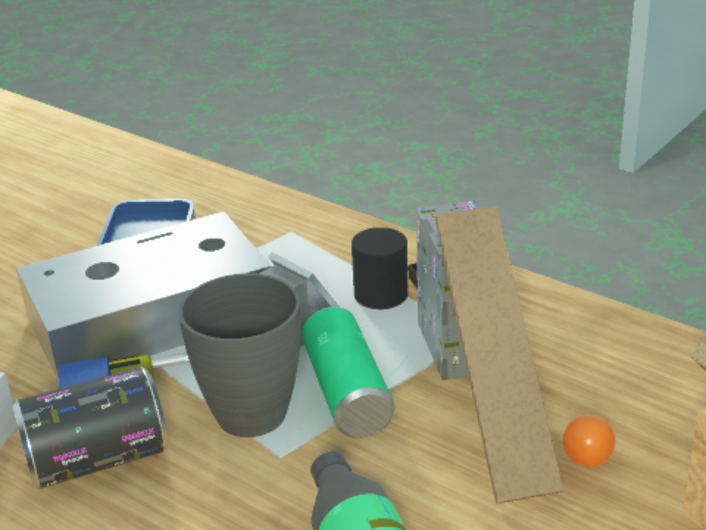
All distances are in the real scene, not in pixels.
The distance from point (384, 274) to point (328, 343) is 134 mm.
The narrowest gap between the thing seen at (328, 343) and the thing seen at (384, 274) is 64 mm.
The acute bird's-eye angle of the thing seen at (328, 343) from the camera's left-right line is 75°.
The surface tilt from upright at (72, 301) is 90°.
